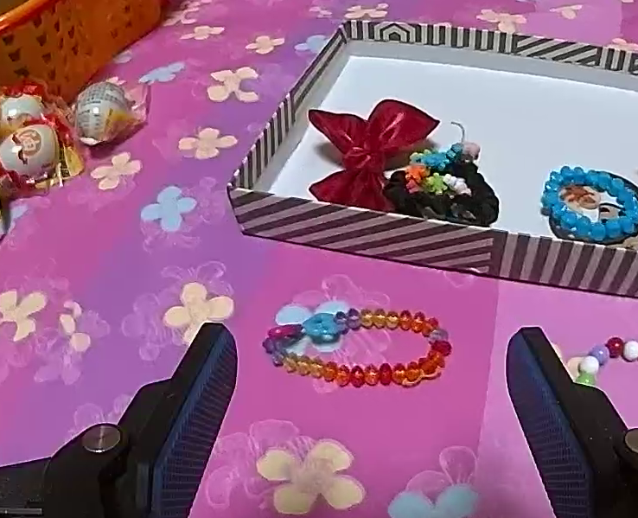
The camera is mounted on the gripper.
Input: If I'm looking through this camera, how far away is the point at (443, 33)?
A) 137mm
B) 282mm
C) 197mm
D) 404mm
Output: D
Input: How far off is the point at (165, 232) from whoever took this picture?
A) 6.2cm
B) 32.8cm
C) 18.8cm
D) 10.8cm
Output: B
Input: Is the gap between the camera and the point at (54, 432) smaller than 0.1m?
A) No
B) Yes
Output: A
